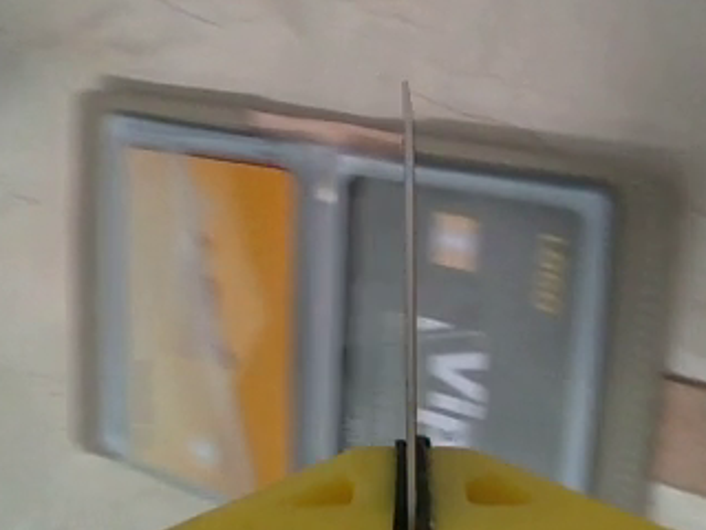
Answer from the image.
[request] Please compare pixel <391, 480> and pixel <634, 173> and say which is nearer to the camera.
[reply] pixel <391, 480>
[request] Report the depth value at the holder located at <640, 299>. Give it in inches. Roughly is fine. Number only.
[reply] 7
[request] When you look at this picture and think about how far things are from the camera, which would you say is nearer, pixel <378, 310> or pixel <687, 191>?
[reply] pixel <687, 191>
